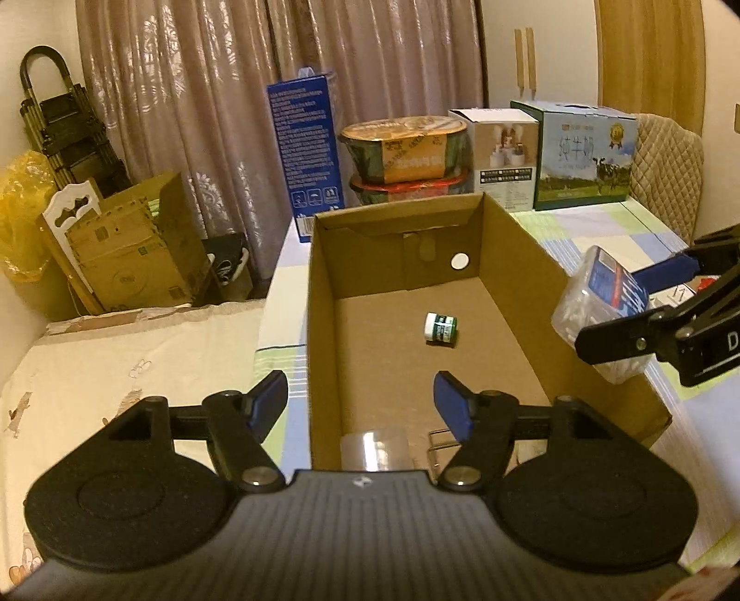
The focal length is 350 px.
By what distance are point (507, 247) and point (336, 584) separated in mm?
372

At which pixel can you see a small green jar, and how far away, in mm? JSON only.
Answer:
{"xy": [440, 327], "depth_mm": 365}

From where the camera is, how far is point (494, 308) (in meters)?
0.410

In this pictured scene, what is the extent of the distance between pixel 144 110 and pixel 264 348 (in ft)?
5.141

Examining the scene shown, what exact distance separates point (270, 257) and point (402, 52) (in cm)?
118.4

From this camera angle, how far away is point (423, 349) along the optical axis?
1.238ft

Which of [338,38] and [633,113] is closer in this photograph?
[633,113]

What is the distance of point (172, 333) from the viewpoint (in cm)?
87.4

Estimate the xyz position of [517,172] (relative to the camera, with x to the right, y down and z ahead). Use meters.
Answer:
(0.279, -0.217, 0.555)

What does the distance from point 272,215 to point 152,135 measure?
75.9 centimetres

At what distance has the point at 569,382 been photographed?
25.9cm

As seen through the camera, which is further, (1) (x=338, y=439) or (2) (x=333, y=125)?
(2) (x=333, y=125)

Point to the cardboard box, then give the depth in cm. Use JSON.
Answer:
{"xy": [509, 259], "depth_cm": 35.6}

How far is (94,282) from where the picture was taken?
95.2cm

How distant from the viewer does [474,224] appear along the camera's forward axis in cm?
41.0

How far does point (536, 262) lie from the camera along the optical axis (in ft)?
0.974

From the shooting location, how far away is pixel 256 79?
1.245 meters

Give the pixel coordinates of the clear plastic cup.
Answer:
(375, 451)

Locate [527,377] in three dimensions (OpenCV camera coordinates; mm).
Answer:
(171, 89, 324)

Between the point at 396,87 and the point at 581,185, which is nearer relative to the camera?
the point at 581,185
